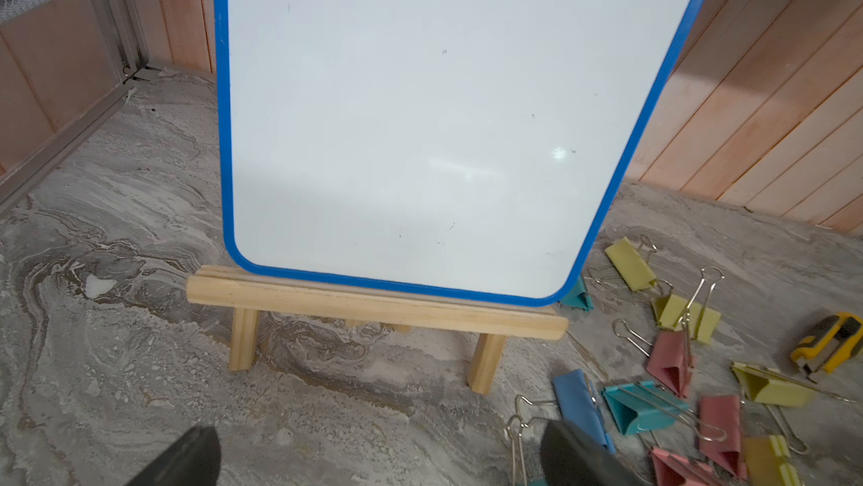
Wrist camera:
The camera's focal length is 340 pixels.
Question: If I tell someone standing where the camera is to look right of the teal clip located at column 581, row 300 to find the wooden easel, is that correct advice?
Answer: No

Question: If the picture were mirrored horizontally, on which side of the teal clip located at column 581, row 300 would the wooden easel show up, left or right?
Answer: Right

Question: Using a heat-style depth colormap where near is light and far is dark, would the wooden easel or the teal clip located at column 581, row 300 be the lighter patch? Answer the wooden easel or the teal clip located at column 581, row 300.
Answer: The wooden easel

